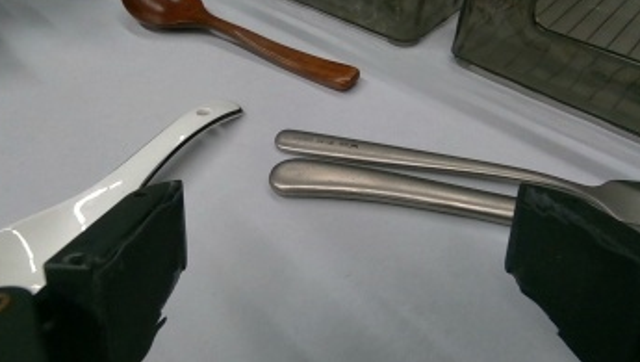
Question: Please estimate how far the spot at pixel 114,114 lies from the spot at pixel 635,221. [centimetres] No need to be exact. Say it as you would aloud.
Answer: Twenty-three centimetres.

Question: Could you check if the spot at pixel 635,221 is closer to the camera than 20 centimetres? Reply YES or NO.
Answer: YES.

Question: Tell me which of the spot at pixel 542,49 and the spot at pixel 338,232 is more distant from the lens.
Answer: The spot at pixel 542,49.

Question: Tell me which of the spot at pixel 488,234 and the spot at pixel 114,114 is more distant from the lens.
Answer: The spot at pixel 114,114.

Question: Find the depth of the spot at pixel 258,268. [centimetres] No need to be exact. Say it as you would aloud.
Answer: Fourteen centimetres.

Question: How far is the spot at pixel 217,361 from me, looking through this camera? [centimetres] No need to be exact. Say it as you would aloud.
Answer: Twelve centimetres.

